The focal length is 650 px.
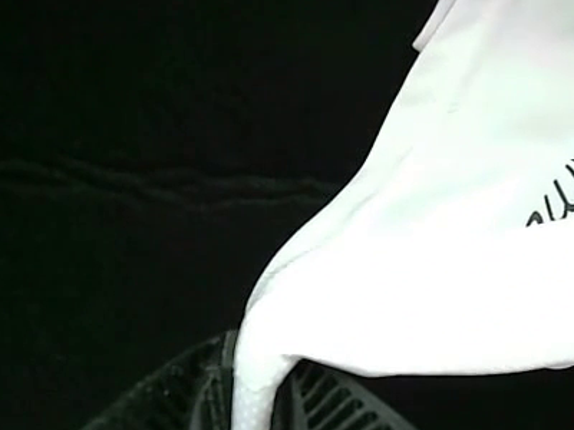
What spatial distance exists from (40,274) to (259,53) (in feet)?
0.383

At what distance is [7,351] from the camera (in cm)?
25.2

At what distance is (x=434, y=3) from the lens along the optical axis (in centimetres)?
21.9

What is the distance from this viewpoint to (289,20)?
9.25 inches

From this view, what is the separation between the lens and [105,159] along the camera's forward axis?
24.7 centimetres

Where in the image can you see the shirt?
[551,237]

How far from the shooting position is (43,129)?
25.1 centimetres

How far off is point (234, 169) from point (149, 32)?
0.060m

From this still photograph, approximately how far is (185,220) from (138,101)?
1.87 inches

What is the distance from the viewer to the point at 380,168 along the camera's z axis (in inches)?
8.26

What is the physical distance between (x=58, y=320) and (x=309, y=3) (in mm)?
149

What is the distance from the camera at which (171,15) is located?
0.798 feet

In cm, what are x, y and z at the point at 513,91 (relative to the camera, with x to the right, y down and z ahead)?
(7.0, -3.9, 20.3)

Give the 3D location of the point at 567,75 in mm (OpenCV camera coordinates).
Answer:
(86, -43, 201)

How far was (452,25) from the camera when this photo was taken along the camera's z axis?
21.1 centimetres
